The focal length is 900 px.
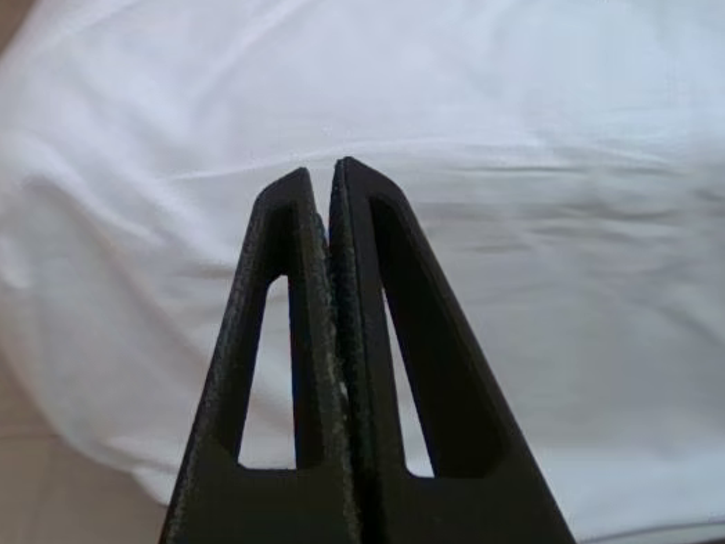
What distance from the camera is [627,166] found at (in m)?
0.452

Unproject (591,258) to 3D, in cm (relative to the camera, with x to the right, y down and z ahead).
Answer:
(11.5, -0.8, 48.0)

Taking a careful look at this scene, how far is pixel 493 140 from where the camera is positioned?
455 mm

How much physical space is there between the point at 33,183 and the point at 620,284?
12.43 inches

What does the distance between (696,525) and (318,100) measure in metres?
0.328

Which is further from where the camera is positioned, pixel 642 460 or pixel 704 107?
pixel 642 460

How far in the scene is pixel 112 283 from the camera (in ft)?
1.633

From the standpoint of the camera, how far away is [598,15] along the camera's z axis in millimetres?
493

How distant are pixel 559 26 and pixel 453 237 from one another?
126 mm

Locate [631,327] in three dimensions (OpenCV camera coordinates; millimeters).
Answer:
(142, 29, 508)

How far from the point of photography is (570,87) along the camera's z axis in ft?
1.520

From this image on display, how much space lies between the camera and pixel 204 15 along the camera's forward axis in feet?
1.731

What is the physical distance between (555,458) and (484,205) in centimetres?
18.5

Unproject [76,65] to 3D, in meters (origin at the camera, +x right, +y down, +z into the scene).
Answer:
(-0.166, -0.120, 0.505)

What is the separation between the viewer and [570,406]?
54.4cm

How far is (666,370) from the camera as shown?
52.5 centimetres

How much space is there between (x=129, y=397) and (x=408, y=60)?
0.871 ft

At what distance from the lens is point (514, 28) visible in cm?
48.9

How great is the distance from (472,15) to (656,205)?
0.140 metres
